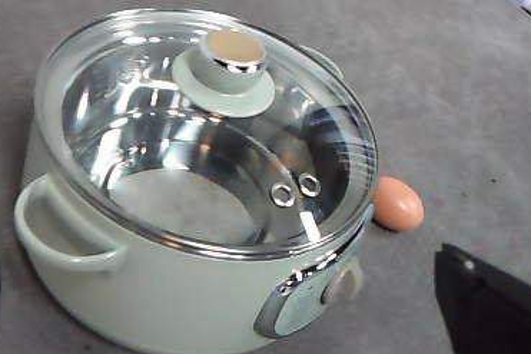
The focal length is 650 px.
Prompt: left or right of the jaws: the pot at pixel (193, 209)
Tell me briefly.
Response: Left, as far as I can tell.

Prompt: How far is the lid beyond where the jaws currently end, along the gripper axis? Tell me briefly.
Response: 16.1 inches from the fingertips.

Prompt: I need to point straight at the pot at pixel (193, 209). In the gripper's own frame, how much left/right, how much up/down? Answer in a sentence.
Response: You'd move 0.8 inches to the left and 6.8 inches down.

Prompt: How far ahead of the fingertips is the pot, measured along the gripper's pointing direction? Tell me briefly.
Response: About 14.6 inches.

